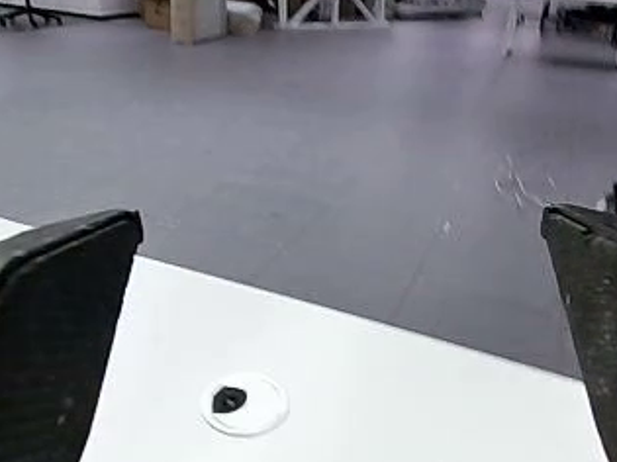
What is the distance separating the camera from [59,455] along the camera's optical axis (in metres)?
0.078

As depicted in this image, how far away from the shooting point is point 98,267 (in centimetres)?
8.7

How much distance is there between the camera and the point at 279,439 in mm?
406

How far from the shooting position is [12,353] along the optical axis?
0.067 meters

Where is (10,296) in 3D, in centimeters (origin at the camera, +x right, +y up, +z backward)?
(-3.3, -0.7, -6.7)

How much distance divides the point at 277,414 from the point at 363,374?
0.256 feet

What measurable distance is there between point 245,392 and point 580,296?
38.3cm

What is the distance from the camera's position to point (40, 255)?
7.3 centimetres

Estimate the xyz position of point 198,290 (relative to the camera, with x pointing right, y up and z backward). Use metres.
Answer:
(-0.101, -0.055, -0.559)

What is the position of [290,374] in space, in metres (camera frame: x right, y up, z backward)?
(-0.013, -0.110, -0.463)

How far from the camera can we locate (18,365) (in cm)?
6.8

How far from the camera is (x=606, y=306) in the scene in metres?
0.079

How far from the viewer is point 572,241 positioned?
0.088m

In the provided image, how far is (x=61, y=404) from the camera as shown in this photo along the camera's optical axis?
77 mm

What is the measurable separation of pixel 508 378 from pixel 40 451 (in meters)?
0.444
